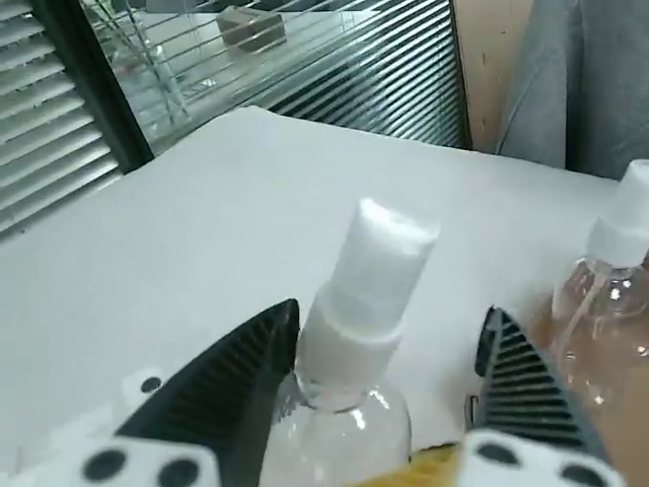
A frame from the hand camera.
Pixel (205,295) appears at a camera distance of 42.3cm.
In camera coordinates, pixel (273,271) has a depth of 42.9cm.
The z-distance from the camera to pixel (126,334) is 40.7cm.
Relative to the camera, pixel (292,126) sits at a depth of 68.1cm.
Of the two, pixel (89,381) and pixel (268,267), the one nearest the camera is pixel (89,381).
